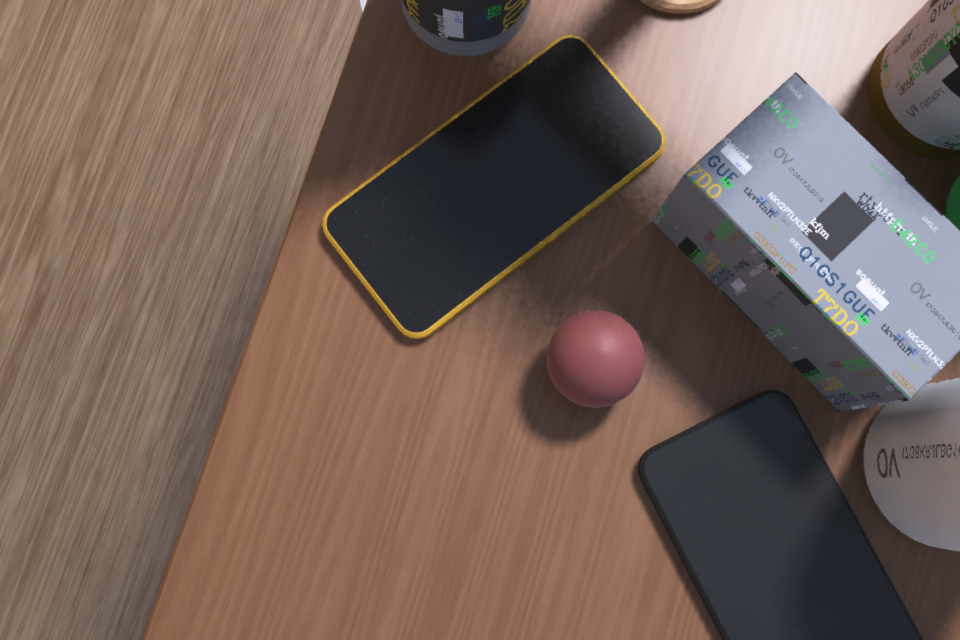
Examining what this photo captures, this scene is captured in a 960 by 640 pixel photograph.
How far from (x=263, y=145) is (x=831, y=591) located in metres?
0.884

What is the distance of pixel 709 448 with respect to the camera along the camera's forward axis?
41.0 cm

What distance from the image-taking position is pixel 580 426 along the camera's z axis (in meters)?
0.419

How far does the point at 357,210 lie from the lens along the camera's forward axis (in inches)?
16.79

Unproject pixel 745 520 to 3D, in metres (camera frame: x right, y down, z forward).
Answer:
(0.118, 0.089, 0.405)

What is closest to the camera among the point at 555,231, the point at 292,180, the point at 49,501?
the point at 555,231

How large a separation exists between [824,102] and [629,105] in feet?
0.312

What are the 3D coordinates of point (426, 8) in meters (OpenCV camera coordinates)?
(-0.024, -0.140, 0.412)

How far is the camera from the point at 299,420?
41.9 centimetres

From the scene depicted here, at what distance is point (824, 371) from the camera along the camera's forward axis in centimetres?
40.0

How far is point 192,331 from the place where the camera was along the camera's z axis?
1058mm

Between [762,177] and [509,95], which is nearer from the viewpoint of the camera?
[762,177]

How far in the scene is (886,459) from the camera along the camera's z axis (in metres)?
0.390

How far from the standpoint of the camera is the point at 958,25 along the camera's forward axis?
0.364 m

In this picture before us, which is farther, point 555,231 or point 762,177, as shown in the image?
point 555,231

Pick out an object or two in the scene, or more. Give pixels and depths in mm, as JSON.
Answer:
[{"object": "ball", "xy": [595, 358], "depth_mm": 382}]

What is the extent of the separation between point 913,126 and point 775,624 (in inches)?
9.23

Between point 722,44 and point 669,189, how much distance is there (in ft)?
0.261
